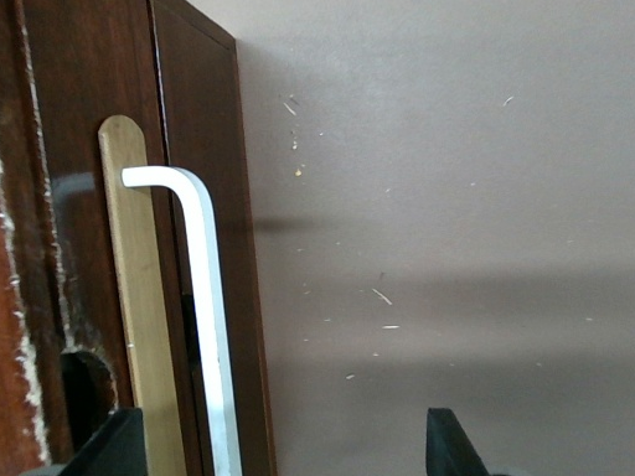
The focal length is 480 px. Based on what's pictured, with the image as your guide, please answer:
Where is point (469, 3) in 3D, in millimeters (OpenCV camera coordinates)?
(95, -147, 300)

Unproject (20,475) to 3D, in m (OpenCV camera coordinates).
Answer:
(-0.094, 0.075, 0.150)

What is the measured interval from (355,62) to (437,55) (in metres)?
0.052

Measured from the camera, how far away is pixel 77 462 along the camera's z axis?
11.7 cm

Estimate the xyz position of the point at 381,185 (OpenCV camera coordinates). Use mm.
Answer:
(43, -35, 323)

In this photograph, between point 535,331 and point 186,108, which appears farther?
point 535,331

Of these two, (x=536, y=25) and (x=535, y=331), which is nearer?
(x=536, y=25)

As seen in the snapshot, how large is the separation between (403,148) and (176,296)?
0.589 ft

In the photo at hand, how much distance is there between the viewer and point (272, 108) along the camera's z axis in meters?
0.330

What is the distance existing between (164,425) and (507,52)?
0.932 ft

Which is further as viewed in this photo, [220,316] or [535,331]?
[535,331]

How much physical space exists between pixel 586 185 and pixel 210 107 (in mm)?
235

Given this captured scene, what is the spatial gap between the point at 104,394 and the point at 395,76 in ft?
0.820

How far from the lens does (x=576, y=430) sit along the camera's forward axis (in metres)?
0.320

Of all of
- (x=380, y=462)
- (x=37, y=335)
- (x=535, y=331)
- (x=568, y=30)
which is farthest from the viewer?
(x=380, y=462)

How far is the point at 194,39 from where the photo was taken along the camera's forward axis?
262mm

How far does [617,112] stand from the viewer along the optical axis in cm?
29.2

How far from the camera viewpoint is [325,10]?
317 mm

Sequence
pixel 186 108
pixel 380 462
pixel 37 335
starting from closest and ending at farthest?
1. pixel 37 335
2. pixel 186 108
3. pixel 380 462

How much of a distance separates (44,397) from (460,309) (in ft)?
0.831

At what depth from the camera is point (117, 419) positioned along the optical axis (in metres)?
0.139

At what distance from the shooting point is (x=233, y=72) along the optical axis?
323mm

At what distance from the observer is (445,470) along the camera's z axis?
0.125 m
